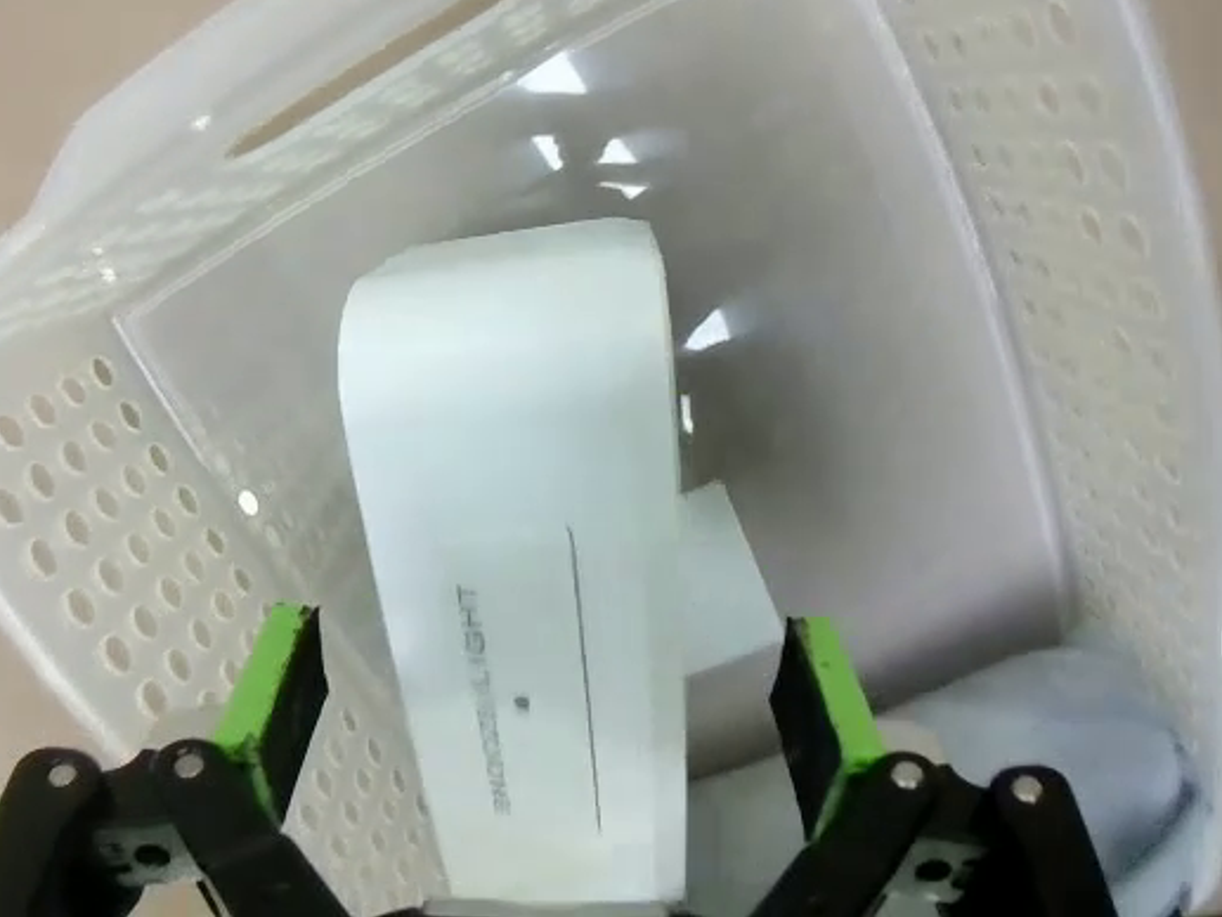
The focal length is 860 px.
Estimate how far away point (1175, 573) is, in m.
0.138
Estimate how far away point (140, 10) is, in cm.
17.6
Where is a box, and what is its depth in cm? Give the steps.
Location: (509, 492)
Endpoints: (374, 577), (676, 558)
Size in pixels = √((676 - 374)² + (577 - 558)²) = 303 px
Real size ≈ 4.6 cm
Depth = focal length · real size / size in pixels = 860 · 4.6 / 303 = 13.1 cm
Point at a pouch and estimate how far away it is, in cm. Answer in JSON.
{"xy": [1105, 731], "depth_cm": 15.2}
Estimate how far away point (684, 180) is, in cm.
17.8
